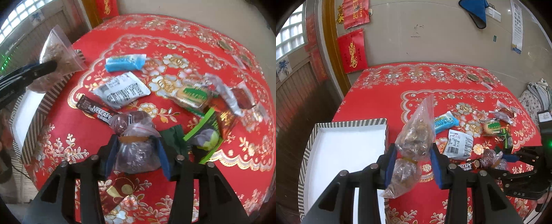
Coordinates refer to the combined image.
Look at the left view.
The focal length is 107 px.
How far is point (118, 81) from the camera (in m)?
0.17
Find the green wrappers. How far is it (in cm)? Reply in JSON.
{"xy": [205, 138], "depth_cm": 10.3}
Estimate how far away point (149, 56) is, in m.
0.21
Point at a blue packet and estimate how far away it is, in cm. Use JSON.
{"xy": [124, 63], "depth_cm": 18.4}
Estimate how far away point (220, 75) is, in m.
0.18
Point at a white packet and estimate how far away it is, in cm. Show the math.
Location: (122, 91)
Endpoints: (101, 99), (141, 81)
Span in the image = sqrt((141 - 101)^2 + (99 - 81)^2) = 44 px
Physical span: about 7.1 cm
Distance = focal length * physical span / span in the image = 107 * 7.1 / 44 = 17.3 cm
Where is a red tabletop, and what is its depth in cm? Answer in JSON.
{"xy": [172, 43], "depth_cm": 23.5}
